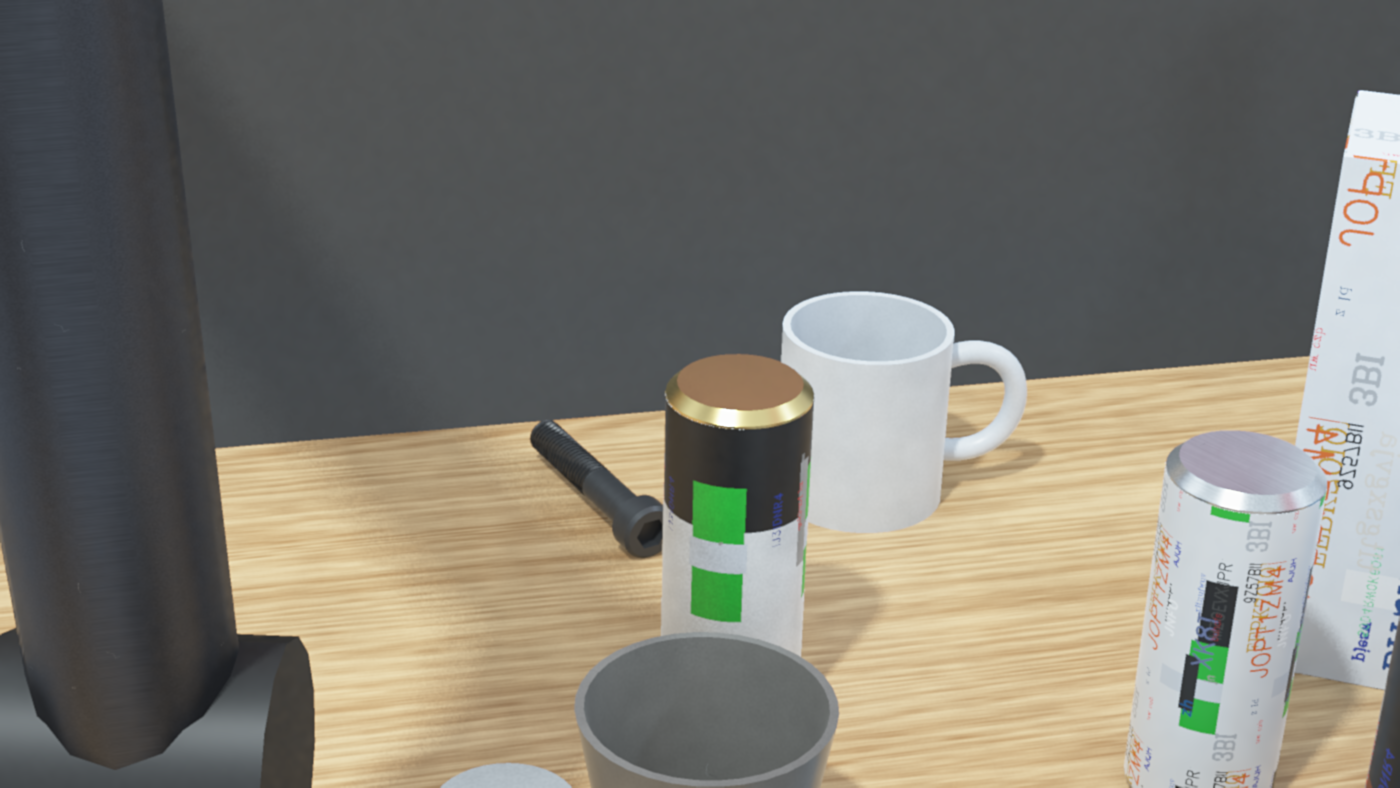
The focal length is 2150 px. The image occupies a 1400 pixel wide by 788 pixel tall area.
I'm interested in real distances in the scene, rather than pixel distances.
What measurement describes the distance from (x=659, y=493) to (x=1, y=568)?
0.925 feet

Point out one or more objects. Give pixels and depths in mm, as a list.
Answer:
- mug (886, 406): 908 mm
- bolt (603, 490): 927 mm

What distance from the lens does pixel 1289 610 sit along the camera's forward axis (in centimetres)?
72.1

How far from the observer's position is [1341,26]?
117.9cm

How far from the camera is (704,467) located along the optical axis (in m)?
0.75

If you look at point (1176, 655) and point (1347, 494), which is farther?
point (1347, 494)

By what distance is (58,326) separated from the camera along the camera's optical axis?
489 mm

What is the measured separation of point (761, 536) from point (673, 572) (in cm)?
4.0

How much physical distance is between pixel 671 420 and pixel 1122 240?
0.52 meters

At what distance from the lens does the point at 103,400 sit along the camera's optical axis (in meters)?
0.50

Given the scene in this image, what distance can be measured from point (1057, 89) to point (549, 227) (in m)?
0.28

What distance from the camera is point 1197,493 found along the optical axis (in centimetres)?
70.7

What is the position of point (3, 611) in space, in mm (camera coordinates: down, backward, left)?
(87, -865, 280)

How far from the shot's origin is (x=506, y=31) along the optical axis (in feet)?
3.52

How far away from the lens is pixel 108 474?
51.2 cm

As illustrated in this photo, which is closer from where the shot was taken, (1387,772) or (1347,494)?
(1387,772)

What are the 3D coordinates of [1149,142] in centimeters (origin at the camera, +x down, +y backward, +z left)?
(-13.8, -118.4, -24.7)

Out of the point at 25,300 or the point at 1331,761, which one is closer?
the point at 25,300
